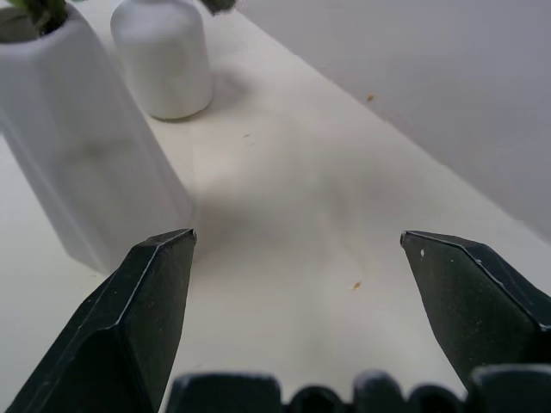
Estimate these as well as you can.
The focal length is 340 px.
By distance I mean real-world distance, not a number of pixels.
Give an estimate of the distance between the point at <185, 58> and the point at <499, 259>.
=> 25.5 centimetres
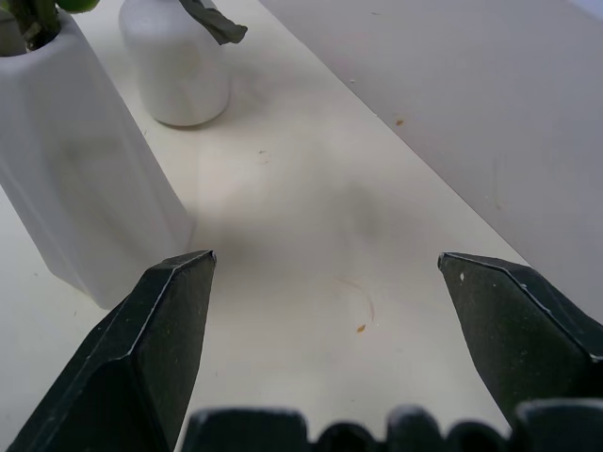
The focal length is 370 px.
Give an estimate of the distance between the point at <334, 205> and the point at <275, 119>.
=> 10.2 centimetres
